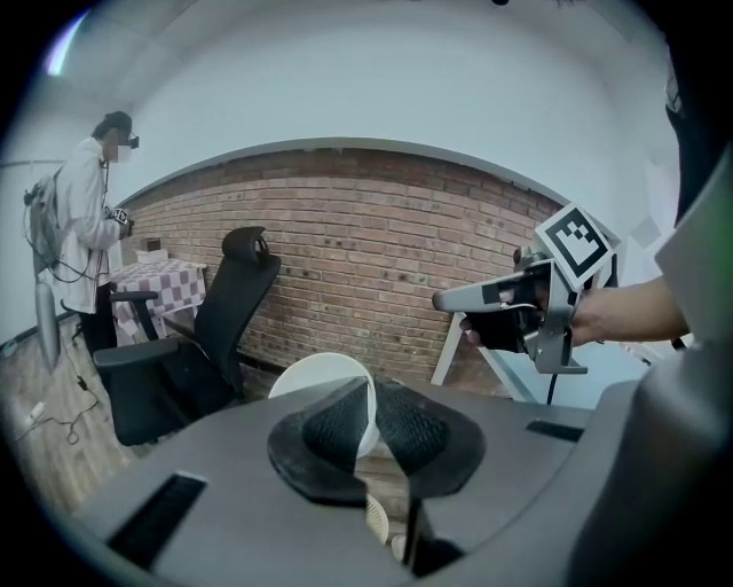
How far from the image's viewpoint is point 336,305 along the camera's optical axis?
92.6 cm

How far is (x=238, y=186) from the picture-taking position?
79.7 cm

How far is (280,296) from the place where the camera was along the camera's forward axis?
37.37 inches

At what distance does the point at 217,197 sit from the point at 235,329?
92.8cm

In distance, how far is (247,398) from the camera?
0.866m

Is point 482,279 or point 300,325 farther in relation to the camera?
point 300,325

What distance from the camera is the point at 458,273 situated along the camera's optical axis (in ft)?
2.673

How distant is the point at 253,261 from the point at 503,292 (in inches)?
29.60

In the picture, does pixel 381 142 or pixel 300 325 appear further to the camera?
pixel 300 325

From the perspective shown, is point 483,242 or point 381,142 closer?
point 381,142

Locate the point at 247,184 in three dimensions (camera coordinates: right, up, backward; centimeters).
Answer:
(-69.8, 61.7, -79.1)

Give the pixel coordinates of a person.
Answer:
(86, 229)

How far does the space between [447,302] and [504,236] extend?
34.49 inches

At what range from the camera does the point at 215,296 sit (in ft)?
2.222

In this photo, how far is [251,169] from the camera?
76.4 cm

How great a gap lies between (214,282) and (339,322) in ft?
2.337

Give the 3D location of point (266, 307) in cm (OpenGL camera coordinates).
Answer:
(-63.4, -11.0, -98.1)

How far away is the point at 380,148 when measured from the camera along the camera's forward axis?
2.112 ft
